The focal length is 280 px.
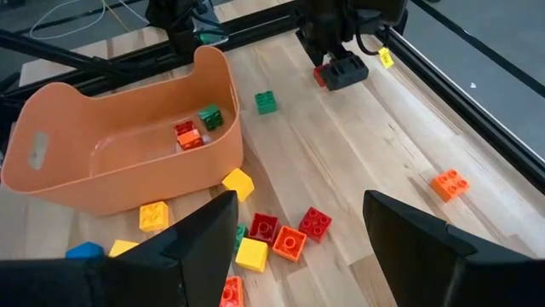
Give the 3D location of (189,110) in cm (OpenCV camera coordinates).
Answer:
(-15.2, -7.4, 47.3)

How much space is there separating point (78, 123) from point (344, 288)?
44.6 centimetres

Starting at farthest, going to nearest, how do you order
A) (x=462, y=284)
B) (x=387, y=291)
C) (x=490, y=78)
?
(x=490, y=78)
(x=387, y=291)
(x=462, y=284)

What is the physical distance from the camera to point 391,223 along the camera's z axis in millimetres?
85

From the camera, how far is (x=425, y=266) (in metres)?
0.069

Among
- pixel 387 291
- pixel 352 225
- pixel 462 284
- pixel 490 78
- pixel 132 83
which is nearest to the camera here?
pixel 462 284

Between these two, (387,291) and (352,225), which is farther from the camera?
(352,225)

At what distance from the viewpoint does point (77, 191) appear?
0.301 m

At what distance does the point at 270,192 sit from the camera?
395mm

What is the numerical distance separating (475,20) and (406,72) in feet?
6.490

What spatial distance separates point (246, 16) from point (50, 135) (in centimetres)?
43.8

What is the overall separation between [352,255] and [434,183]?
5.82 inches

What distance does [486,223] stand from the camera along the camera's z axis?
0.345 m

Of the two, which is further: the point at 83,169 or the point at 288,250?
the point at 83,169

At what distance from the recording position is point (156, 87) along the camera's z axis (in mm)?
427

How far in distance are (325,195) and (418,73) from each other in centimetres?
29.1

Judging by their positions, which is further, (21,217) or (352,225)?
(21,217)

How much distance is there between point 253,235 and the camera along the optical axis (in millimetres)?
345

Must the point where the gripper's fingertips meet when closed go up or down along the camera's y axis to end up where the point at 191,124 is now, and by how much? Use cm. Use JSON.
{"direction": "up", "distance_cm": 6.5}

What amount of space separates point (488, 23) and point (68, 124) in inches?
96.11

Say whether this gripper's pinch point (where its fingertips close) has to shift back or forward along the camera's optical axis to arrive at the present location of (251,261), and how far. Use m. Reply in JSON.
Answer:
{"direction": "forward", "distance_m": 0.208}

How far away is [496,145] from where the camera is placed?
1.307ft

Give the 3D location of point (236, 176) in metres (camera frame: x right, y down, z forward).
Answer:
(-0.057, 0.031, 0.379)

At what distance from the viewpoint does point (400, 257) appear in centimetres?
8.0

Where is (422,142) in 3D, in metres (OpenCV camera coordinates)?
(0.220, -0.017, 0.417)

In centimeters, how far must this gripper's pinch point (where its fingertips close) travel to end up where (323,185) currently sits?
29.0

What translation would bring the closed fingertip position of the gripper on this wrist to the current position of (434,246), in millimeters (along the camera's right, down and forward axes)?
(27, 4, -44)
